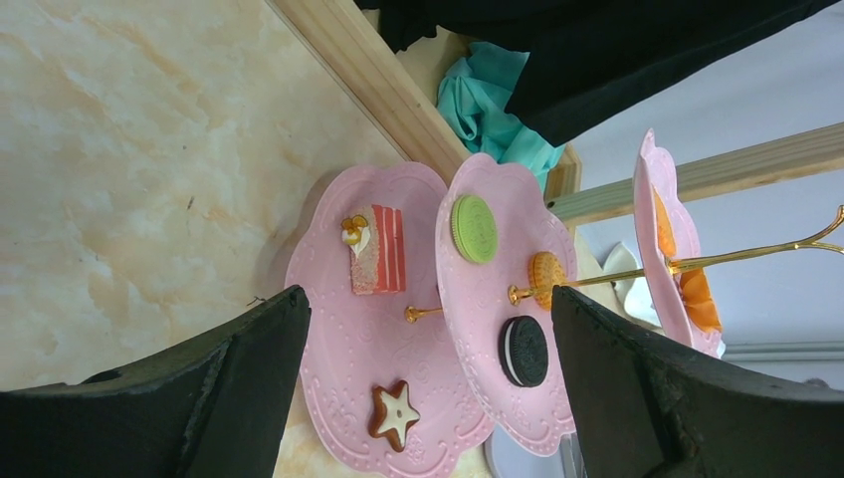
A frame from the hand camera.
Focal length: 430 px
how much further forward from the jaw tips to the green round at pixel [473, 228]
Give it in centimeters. Roughly 9.7 centimeters ahead of the tips.
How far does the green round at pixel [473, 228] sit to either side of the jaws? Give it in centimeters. 2.7 centimeters right, roughly.
